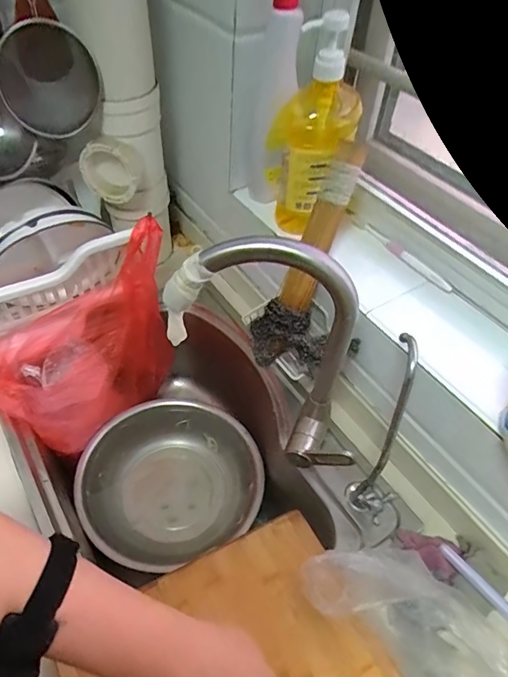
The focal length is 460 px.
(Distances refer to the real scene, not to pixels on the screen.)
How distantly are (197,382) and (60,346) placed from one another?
325mm

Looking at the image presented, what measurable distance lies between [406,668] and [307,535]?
0.553ft

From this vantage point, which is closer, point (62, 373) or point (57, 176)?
point (62, 373)

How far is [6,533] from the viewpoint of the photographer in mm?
274

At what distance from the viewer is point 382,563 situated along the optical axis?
492 millimetres

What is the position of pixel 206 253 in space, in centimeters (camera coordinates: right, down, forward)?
(-4.6, -7.7, 44.0)

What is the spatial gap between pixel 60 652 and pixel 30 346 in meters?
0.55

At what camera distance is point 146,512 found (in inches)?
30.81

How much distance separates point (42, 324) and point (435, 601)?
66.6cm

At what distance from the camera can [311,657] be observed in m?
0.47

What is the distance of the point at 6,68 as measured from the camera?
0.62m

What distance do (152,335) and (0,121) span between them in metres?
0.40

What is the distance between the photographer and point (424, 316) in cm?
62.5

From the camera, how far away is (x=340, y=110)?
0.64 meters

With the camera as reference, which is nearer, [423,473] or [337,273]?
[337,273]

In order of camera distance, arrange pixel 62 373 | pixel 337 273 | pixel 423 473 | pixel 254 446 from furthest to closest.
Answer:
pixel 254 446 → pixel 62 373 → pixel 423 473 → pixel 337 273

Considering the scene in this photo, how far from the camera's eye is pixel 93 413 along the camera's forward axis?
74.2 centimetres

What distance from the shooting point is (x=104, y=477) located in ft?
2.56

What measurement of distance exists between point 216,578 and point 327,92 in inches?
23.97

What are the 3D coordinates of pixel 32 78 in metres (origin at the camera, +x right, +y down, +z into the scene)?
(-0.308, -0.357, 0.652)

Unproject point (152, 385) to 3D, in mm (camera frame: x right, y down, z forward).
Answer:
(-208, 98, 918)

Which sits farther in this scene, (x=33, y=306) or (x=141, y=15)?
(x=33, y=306)

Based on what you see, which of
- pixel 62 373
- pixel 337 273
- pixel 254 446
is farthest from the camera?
pixel 254 446
